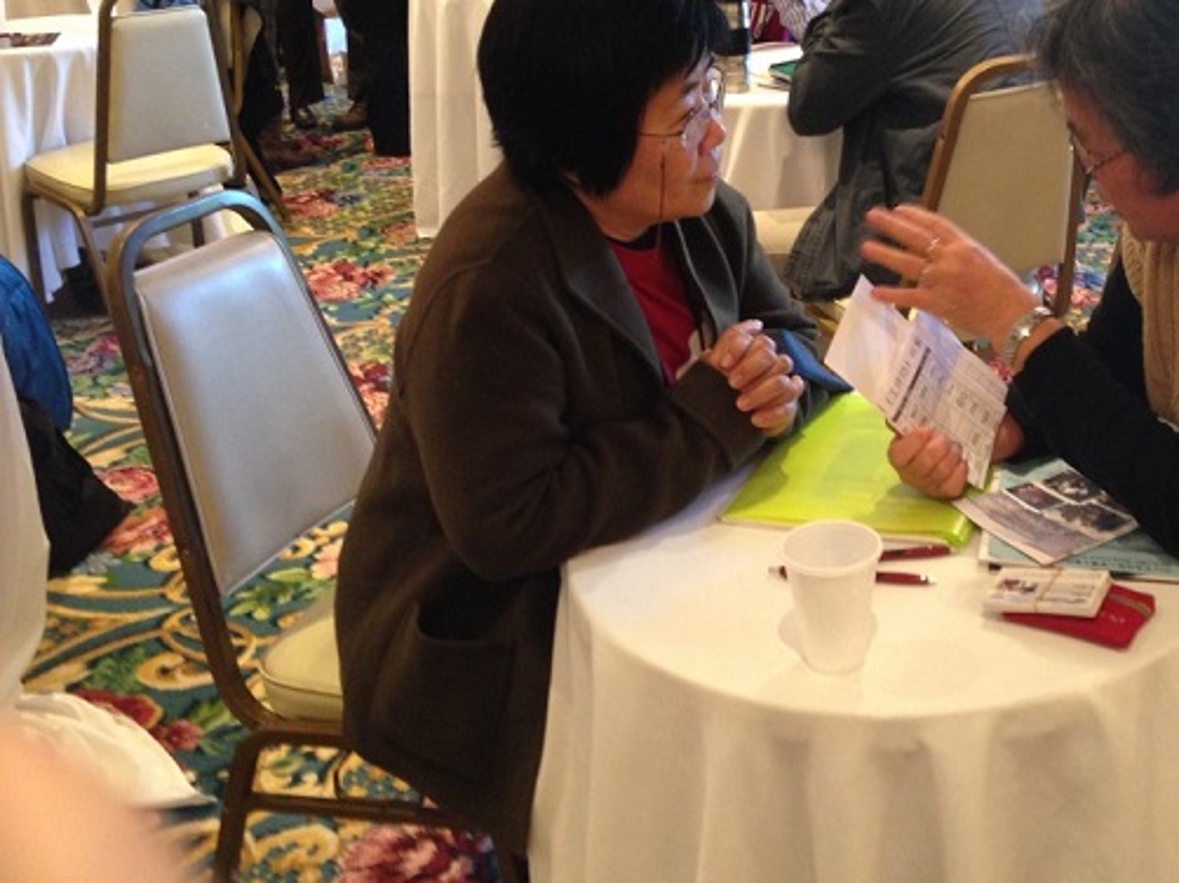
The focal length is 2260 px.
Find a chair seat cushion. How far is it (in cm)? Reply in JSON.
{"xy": [127, 174], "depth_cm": 449.4}
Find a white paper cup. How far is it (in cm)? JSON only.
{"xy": [832, 590], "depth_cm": 181.9}
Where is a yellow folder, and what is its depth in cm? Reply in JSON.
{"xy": [844, 480], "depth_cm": 218.1}
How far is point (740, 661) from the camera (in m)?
1.879
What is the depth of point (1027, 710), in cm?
182.6
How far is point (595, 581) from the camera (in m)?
2.001
